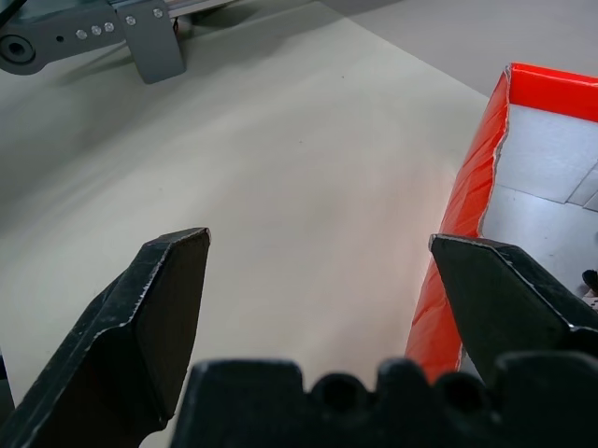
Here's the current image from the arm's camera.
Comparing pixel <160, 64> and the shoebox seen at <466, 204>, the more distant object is pixel <160, 64>.
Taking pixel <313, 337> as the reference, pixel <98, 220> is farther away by 5 cm.
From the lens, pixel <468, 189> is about 16 cm away.
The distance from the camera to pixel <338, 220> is 22 cm.
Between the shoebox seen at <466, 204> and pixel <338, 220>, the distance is 8 cm.
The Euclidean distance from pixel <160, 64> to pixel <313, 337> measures 26 cm.
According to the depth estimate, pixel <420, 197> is 23 cm from the camera.
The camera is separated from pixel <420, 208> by 23 cm.
